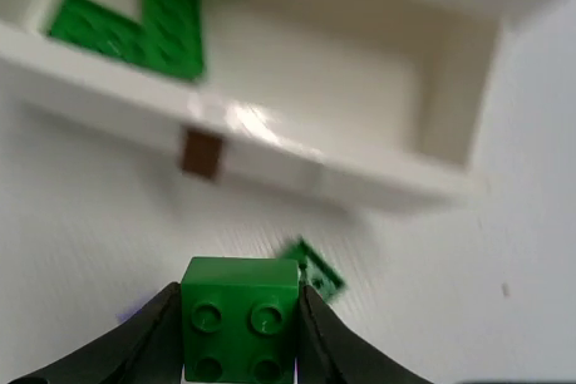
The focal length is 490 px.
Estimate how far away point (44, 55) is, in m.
0.197
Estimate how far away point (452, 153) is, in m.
0.230
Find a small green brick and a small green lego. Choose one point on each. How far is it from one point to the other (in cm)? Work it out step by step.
Small green brick: pixel (239, 301), depth ≈ 12.7 cm
Small green lego: pixel (316, 271), depth ≈ 33.3 cm
Difference across the image ≈ 4.3 cm
Depth difference = 33.3 − 12.7 = 20.6 cm
Straight-line distance = √(difference across the image² + depth difference²) = √(4.3² + 20.6²) = 21.0 cm
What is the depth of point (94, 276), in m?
0.337
